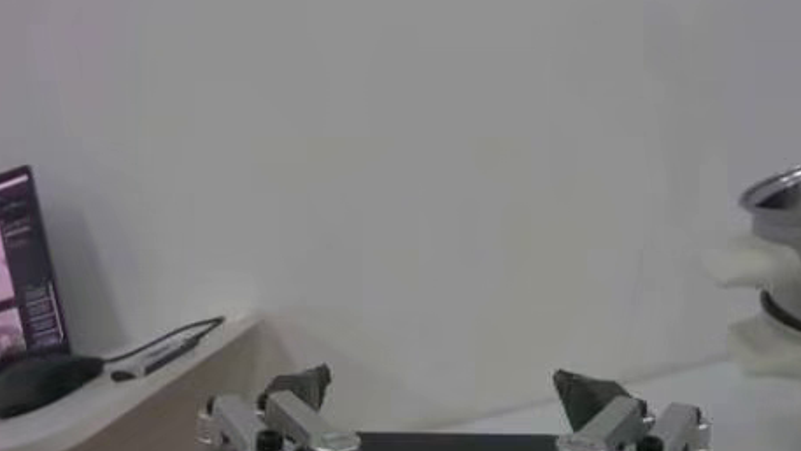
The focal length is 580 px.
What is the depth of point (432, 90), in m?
0.67
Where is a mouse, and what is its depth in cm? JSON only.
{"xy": [39, 379], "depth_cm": 52.4}
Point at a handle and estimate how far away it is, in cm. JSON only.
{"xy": [766, 353], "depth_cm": 36.6}
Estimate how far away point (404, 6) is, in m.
0.67
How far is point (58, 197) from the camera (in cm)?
76.4
